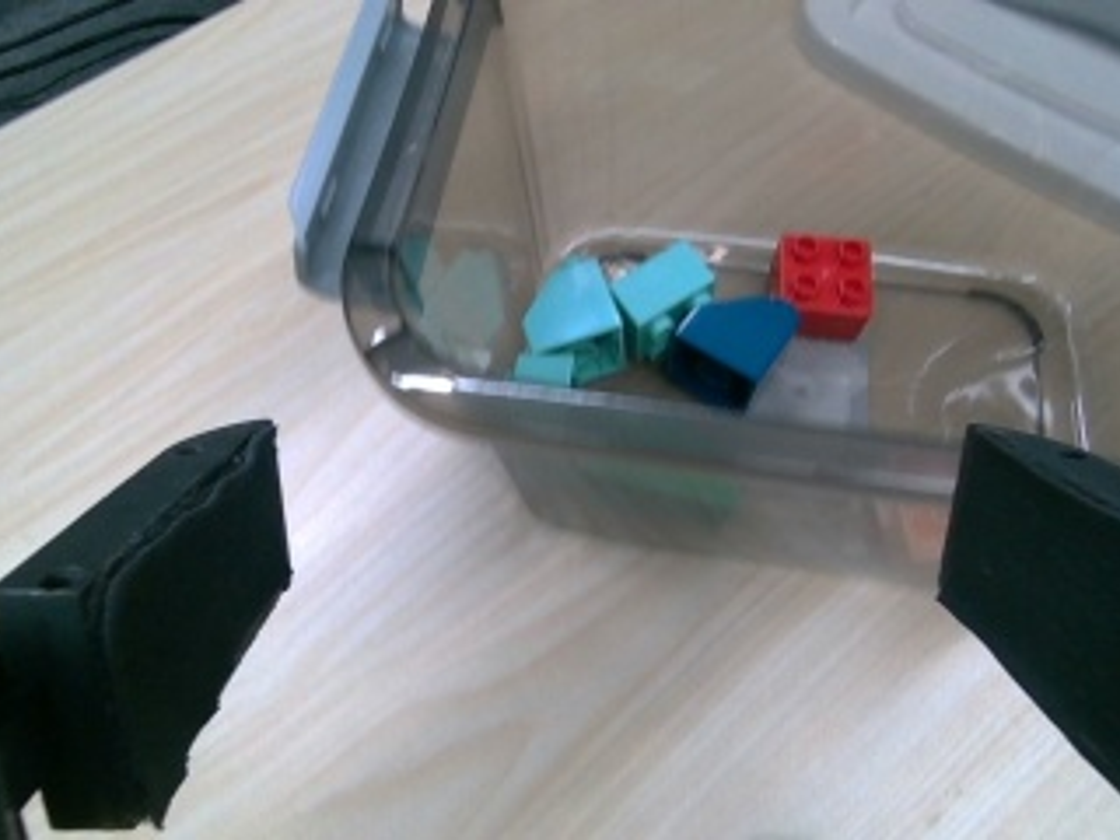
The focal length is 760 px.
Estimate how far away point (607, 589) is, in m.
0.251
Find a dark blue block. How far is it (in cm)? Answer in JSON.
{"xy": [733, 344], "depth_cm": 24.8}
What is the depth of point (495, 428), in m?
0.139
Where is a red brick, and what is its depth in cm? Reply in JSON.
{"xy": [824, 281], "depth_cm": 26.9}
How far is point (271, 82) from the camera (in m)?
0.359
